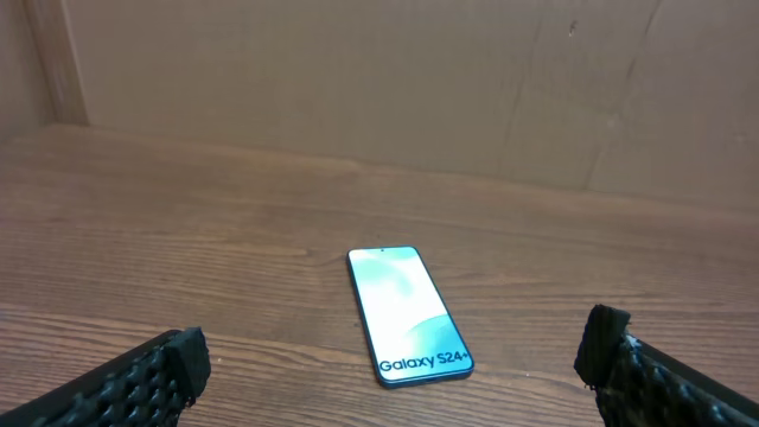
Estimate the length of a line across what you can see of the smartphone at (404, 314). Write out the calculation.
Actual span ≈ 7.3 cm
Endpoints: (364, 325), (445, 304)
Span in the image = √((445 − 364)² + (325 − 304)²) = 84 px
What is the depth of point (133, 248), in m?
0.37
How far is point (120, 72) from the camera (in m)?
0.54
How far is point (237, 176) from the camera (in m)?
0.52
